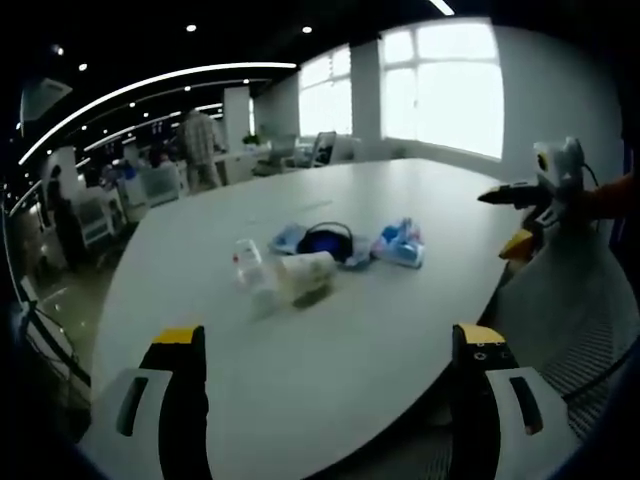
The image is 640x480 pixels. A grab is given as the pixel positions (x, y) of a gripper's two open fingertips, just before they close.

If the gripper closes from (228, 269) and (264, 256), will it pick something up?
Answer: Yes

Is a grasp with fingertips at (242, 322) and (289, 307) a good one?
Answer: No

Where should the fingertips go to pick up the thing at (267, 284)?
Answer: [[235, 279], [269, 267]]

